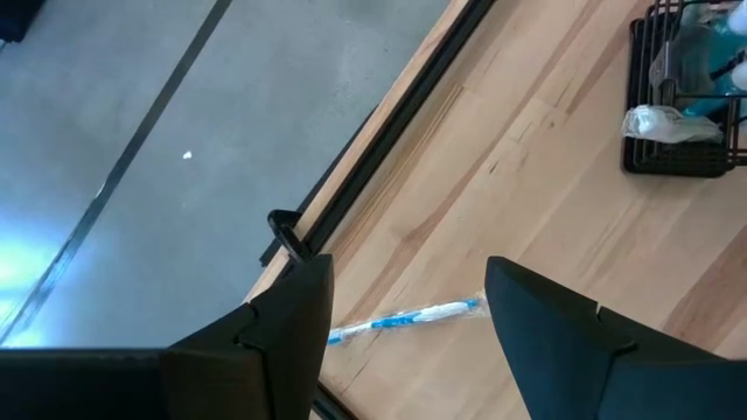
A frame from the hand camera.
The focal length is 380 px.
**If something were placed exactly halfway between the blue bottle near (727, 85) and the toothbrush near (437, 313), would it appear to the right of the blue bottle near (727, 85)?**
no

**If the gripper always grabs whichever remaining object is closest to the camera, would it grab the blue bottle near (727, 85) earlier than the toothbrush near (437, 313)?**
yes

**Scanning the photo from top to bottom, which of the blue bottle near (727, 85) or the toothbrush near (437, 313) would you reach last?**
the toothbrush

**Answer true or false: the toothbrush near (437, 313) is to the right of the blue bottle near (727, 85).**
false

